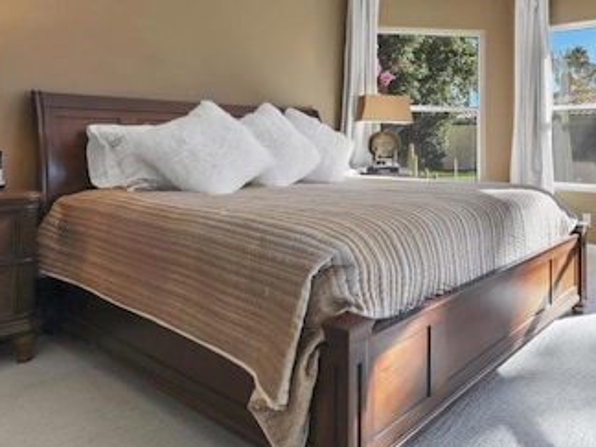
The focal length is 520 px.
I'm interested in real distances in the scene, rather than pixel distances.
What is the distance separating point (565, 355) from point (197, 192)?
1989 mm

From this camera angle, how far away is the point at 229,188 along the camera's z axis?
9.19 ft

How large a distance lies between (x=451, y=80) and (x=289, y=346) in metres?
4.13

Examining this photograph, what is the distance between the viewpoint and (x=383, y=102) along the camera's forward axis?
4.33 metres

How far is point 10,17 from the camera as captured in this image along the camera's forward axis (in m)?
3.04

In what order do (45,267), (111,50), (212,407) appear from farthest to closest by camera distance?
(111,50) → (45,267) → (212,407)

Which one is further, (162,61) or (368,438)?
(162,61)

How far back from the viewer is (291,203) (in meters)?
2.15

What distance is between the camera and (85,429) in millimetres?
2076

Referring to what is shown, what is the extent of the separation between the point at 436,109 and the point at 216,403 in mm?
3878

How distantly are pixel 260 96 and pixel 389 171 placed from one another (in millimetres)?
1235

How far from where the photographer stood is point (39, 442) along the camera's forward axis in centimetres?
201

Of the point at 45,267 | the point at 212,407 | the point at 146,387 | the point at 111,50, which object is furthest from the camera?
the point at 111,50

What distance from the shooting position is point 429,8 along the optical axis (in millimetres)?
4669

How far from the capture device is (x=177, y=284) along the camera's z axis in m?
1.91

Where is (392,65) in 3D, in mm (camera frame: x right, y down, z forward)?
(941, -1550, 4905)

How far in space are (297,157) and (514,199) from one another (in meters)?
1.42

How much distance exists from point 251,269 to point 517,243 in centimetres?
124

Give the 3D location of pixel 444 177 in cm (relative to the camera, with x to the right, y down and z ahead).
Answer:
(146, -46, 493)

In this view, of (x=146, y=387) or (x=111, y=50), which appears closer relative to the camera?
(x=146, y=387)

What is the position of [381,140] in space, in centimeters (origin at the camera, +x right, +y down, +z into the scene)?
(78, -75, 459)

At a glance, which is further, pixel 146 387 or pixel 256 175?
pixel 256 175

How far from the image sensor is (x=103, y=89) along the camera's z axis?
3.40 metres
